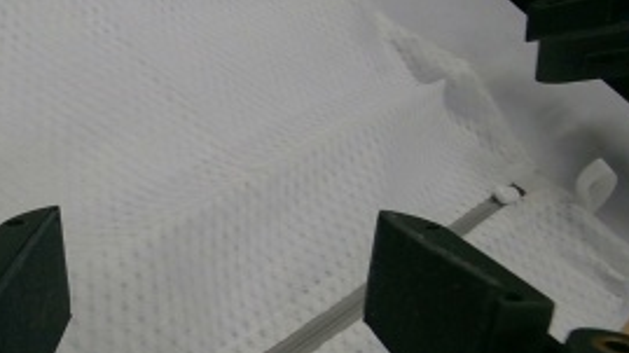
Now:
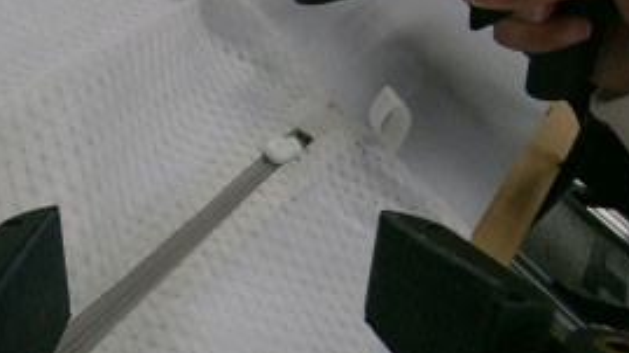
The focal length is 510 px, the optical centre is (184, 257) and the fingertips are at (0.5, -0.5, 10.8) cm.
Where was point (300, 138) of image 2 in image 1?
[518, 190]
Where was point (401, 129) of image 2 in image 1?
[603, 193]
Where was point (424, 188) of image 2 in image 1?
[620, 240]
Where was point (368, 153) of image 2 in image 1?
[572, 208]
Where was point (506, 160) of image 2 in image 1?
out of view
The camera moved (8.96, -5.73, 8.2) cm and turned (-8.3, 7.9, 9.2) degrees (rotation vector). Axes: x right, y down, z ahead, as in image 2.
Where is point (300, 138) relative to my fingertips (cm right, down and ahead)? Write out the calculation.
In image 1: (518, 190)
Lens distortion: small
Corrected for the turn = (518, 190) rotated by (8.3, -7.9, -9.2) degrees = (416, 75)
Disparity in x = 416 - 300 = 116 px
Pixels from centre = 416 - 184 = 232 px
Depth = (focal length * move right - pixels from centre * move ahead) / disparity = (510 * 8.96 - 232 * 8.2) / 116 = (4569.6 - 1902.4) / 116 = 2667.2 / 116 = 23.0 cm
Right of the camera = (x - centre x) * depth / focal length = (300 - 184) * 23.0 / 510 = 5.2 cm
Down from the camera = (y - centre y) * depth / focal length = (138 - 257) * 23.0 / 510 = -5.4 cm
Offset = (right, down, depth) - fingertips = (5.2, -5.4, 23.0) - (0.5, -0.5, 10.8) = (4.7, -4.9, 12.2) cm
Is that point where the fingertips would close? no
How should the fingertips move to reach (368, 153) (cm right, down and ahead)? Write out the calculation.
In image 1: (572, 208)
Lens distortion: small
Corrected for the turn = (572, 208) rotated by (8.3, -7.9, -9.2) degrees = (464, 86)
Disparity in x = 464 - 368 = 96 px
Pixels from centre = 464 - 184 = 280 px
Depth = (focal length * move right - pixels from centre * move ahead) / disparity = (510 * 8.96 - 280 * 8.2) / 96 = (4569.6 - 2296) / 96 = 2273.6 / 96 = 23.7 cm
Right of the camera = (x - centre x) * depth / focal length = (368 - 184) * 23.7 / 510 = 8.6 cm
Down from the camera = (y - centre y) * depth / focal length = (153 - 257) * 23.7 / 510 = -4.8 cm
Offset = (right, down, depth) - fingertips = (8.6, -4.8, 23.7) - (0.5, -0.5, 10.8) = (8.1, -4.3, 12.9) cm
Is that point where the fingertips would close? no
